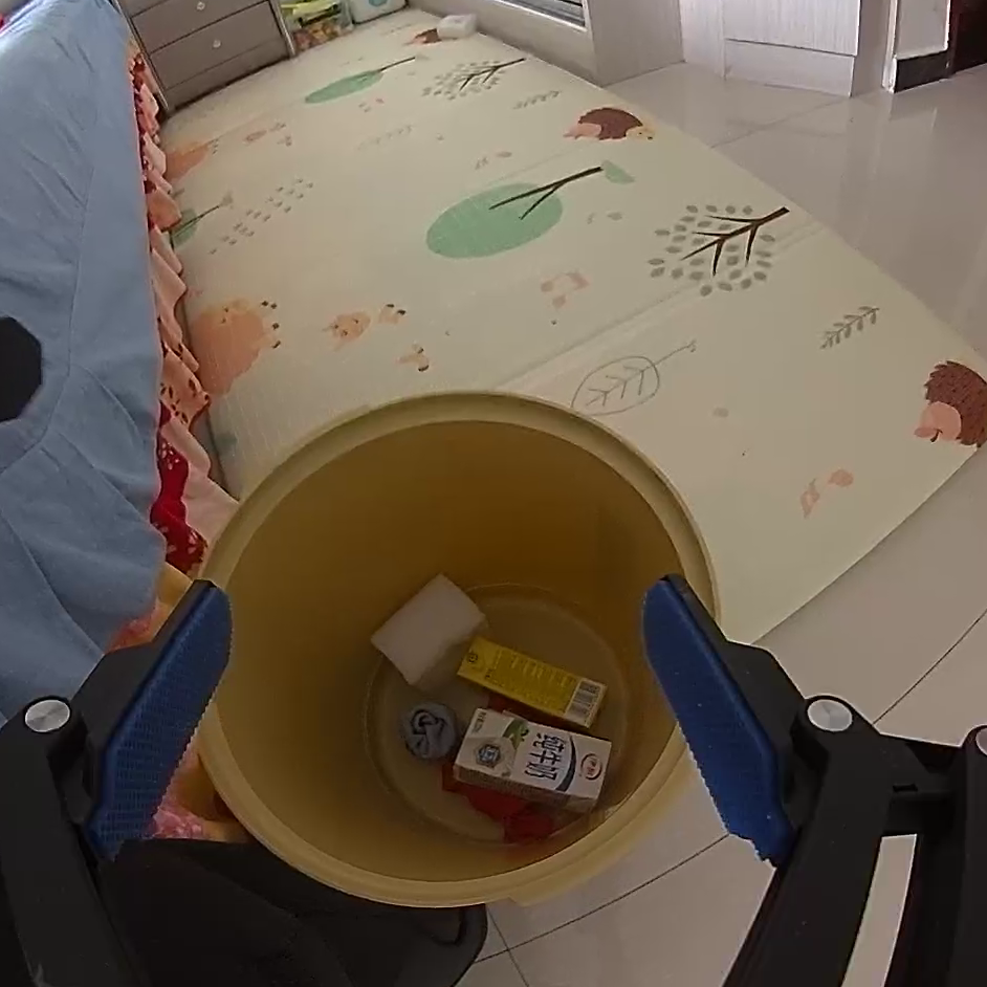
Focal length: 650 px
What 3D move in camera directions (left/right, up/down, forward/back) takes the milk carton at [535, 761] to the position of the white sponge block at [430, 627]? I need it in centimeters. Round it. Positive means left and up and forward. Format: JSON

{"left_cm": 8, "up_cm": 9, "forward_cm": 7}

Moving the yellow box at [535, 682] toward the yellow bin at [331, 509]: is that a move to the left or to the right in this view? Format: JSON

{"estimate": "left"}

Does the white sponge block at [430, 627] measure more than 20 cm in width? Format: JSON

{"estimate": false}

